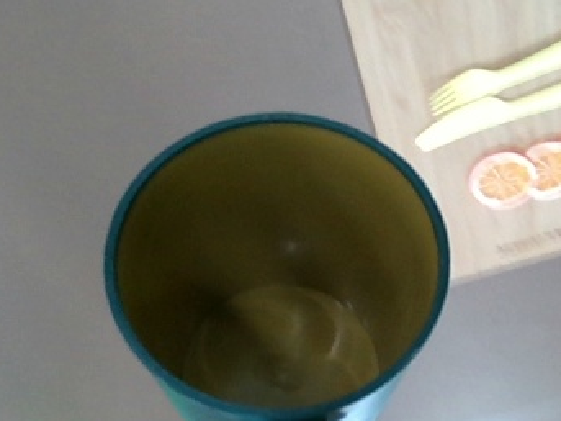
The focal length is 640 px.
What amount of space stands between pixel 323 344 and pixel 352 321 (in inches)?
0.49

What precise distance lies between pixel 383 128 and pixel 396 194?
0.383m

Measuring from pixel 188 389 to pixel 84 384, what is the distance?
0.640 m

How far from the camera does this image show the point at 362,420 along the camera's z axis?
14.1 cm

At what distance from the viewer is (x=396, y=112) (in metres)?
0.520

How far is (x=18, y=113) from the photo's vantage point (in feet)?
1.725

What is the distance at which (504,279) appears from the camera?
64.7 cm

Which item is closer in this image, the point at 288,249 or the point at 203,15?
the point at 288,249

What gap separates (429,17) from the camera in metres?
0.476

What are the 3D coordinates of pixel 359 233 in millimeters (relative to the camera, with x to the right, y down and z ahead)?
(23, 7, 179)

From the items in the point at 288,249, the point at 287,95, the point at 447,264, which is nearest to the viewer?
the point at 447,264

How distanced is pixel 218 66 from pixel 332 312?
34.0cm

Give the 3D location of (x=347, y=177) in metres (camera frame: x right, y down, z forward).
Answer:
(0.018, -0.008, 0.166)

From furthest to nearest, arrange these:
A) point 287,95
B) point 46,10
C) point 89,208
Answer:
point 89,208 > point 287,95 > point 46,10

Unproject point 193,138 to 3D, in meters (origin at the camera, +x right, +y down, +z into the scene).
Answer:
(-0.020, -0.017, 0.157)

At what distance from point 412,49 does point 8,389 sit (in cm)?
55.9

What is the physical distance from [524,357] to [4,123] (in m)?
0.596

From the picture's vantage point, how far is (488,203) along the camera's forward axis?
0.573 m

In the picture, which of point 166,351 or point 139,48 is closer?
point 166,351

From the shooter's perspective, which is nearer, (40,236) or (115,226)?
(115,226)

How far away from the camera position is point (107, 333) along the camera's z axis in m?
0.669

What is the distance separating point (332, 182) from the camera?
0.170 meters

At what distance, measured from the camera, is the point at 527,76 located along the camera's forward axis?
499 millimetres
